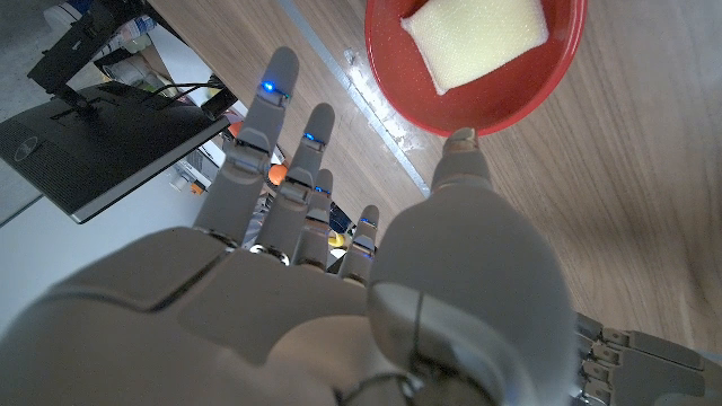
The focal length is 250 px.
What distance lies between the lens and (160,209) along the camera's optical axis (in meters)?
1.856

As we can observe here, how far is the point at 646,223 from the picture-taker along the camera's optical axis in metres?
0.276

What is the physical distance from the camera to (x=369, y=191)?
19.77 inches

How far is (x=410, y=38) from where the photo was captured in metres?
0.249

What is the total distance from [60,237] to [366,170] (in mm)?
2104

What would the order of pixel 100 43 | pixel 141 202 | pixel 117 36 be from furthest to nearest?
1. pixel 141 202
2. pixel 117 36
3. pixel 100 43

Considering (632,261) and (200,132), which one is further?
(200,132)

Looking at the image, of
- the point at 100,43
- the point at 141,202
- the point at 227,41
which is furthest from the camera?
the point at 141,202

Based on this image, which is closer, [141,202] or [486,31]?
[486,31]

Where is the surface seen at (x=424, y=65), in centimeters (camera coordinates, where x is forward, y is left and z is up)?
(26.2, -7.2, 13.9)

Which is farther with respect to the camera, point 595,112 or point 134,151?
point 134,151

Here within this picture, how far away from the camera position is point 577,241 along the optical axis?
0.340m

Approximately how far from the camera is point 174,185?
69.36 inches

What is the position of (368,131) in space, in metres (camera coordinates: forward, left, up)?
(0.387, -0.019, 0.111)

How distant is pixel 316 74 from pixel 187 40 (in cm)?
28.1

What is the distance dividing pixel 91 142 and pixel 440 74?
2.499ft

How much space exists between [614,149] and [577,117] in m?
0.048

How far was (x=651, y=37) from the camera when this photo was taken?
18.1 centimetres

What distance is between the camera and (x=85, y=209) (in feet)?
1.533

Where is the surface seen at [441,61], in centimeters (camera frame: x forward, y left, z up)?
(23.0, -7.9, 12.5)

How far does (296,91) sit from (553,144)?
0.356 metres

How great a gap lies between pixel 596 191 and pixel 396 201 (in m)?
0.277

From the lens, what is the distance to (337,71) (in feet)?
1.104
